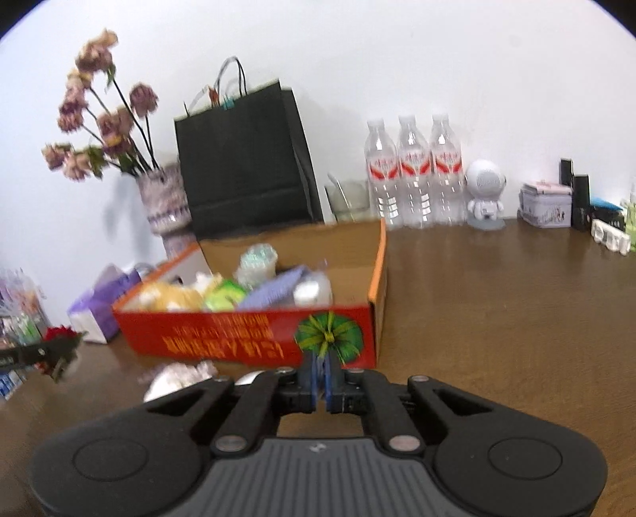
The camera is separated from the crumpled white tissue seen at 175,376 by 23.3 cm.
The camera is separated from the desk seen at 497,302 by 28.9 cm.
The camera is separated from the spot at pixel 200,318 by 26.0 cm.
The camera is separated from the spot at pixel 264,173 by 49.4 cm.
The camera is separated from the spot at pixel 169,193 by 55.2 cm.
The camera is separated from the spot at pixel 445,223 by 54.6 cm.
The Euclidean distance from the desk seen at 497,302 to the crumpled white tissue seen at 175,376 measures 33.8 cm.
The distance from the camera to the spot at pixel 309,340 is 24.3 cm.
